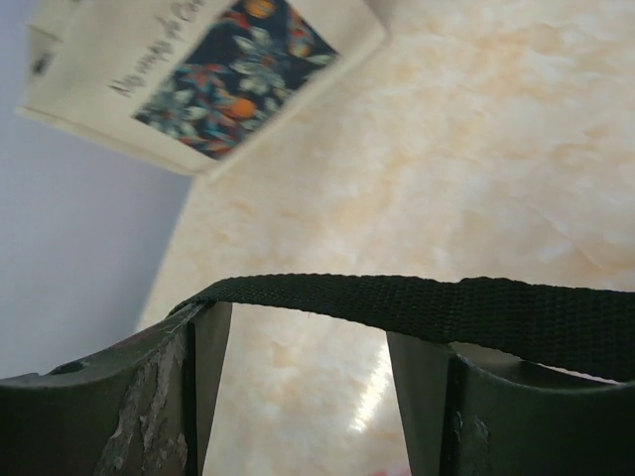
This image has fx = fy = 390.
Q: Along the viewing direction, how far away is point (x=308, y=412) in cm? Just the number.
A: 40.4
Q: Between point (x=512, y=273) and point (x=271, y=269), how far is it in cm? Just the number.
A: 27.7
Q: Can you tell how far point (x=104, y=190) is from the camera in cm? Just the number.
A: 61.2
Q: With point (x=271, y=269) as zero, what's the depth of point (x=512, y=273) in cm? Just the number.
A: -17.8
